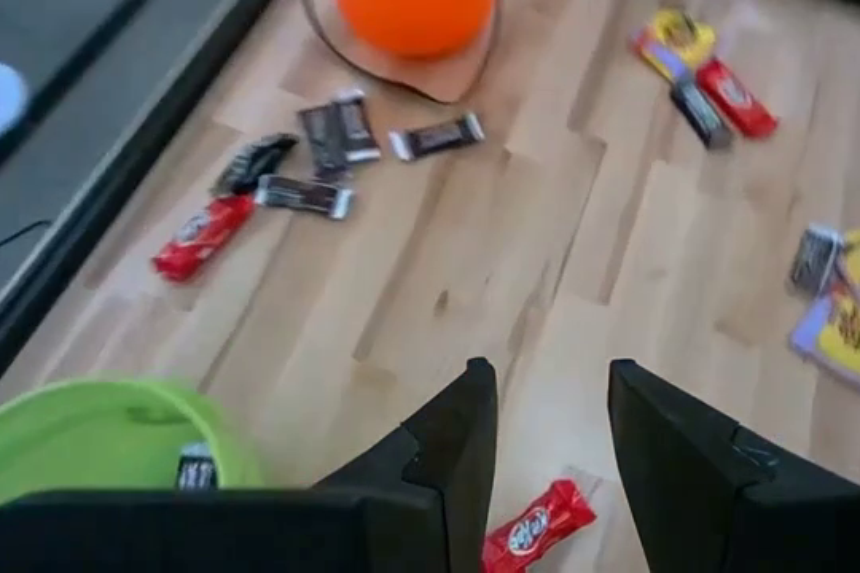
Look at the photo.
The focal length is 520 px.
From the image, the width of the red candy at (214, 223) is estimated at 3.1 cm.
Between the lime green bucket and the red candy at (214, 223), the one that lies farther from the camera is the red candy.
The maximum extent of the red candy at (214, 223) is roughly 8.6 cm.
The distance between the camera and the dark candy bar at (456, 134) comes out to 46.5 cm.
